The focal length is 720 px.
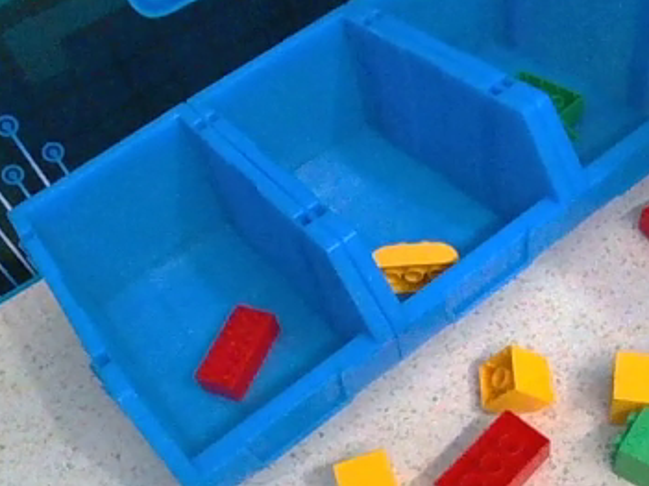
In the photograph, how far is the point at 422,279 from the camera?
509 mm

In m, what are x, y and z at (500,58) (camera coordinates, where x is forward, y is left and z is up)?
(0.664, -0.159, 0.167)

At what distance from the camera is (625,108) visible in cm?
58.5

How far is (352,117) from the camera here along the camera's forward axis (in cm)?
62.7

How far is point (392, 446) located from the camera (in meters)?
0.443

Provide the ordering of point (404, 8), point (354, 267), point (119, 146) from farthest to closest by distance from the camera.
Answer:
1. point (404, 8)
2. point (119, 146)
3. point (354, 267)

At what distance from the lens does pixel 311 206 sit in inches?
17.24

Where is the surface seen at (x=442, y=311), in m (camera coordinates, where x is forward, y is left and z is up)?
(0.448, -0.074, -0.043)

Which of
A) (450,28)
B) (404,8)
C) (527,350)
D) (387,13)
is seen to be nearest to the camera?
(527,350)

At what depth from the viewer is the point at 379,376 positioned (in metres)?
0.478

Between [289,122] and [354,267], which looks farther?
[289,122]

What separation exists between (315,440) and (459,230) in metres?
0.194

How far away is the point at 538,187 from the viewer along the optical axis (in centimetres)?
47.8

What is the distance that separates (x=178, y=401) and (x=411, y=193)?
0.796 ft

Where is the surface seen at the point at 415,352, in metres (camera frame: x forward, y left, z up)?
(0.486, -0.061, -0.074)

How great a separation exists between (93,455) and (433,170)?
33.7cm

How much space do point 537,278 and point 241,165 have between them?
8.58 inches

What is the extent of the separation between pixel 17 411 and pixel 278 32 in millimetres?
380

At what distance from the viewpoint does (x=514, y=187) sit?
0.504 meters

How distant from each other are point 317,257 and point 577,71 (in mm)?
322

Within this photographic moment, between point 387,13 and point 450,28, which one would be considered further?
point 450,28

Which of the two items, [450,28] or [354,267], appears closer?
[354,267]

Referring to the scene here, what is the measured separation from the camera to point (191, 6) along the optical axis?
0.586m
